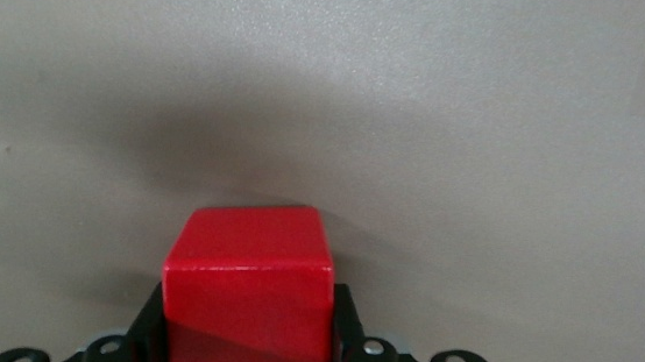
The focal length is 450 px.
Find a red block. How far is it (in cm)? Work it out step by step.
Position in the image: (247, 270)
Endpoints: (164, 307), (332, 307)
Apparent span = 332 − 164 = 168 px
Physical span ≈ 4.8 cm
Distance = focal length × physical span / apparent span = 450 × 4.8 / 168 = 12.9 cm
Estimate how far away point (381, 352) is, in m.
0.113
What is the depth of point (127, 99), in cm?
17.0
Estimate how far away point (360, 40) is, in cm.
16.7
